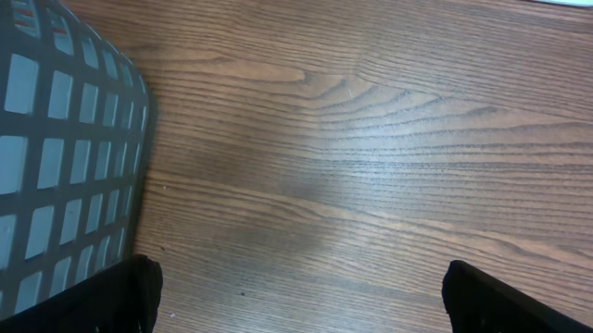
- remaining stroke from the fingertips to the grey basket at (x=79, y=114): 9 centimeters.
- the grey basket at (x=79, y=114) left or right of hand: Left.
